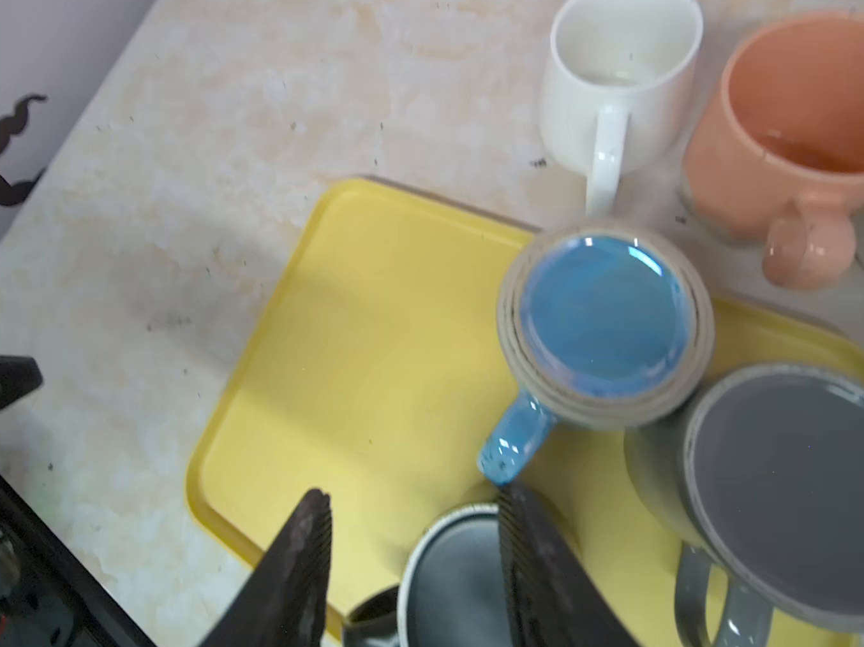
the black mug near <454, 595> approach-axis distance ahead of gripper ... 3.9 centimeters
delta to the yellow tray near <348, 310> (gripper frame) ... 4.7 centimeters left, 9.4 centimeters down and 22.3 centimeters forward
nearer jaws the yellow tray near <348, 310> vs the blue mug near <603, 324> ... the blue mug
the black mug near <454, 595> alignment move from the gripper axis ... 1.9 centimeters right and 10.8 centimeters down
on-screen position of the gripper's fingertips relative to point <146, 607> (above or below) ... above
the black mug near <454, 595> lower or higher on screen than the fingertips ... lower
